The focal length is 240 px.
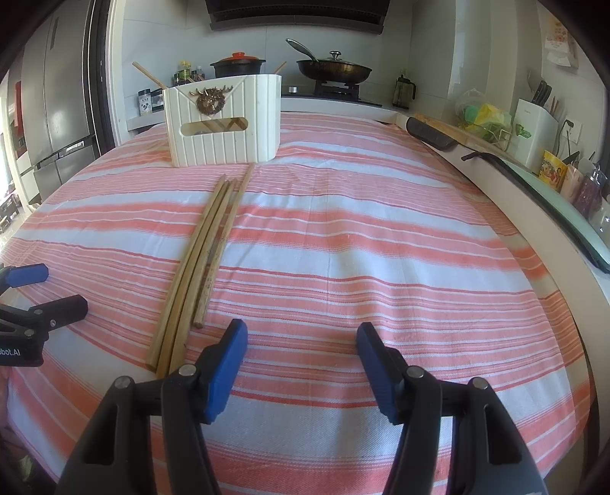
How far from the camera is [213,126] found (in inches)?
9.96

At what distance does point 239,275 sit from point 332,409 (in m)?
0.100

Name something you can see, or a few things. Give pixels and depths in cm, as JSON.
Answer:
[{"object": "cream ribbed holder", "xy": [223, 123], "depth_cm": 25.1}]

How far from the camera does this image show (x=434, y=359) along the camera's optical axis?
0.359 ft

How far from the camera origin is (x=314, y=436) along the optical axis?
0.081 m

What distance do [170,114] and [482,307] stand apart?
1.322ft

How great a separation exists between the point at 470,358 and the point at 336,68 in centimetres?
97.8

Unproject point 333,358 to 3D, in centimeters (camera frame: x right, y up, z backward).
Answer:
(1.7, -4.8, -11.1)

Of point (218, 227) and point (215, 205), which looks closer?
point (218, 227)

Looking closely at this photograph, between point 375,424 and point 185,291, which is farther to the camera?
point 185,291

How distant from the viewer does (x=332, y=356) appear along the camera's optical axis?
0.112 meters

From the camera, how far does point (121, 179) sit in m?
0.275

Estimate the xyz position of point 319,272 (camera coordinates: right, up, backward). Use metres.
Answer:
(0.012, -0.006, -0.156)

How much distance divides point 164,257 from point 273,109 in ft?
0.756

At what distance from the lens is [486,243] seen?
194mm

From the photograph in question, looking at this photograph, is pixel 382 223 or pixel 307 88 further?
pixel 307 88

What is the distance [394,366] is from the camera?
77 millimetres

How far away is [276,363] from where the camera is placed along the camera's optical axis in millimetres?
108
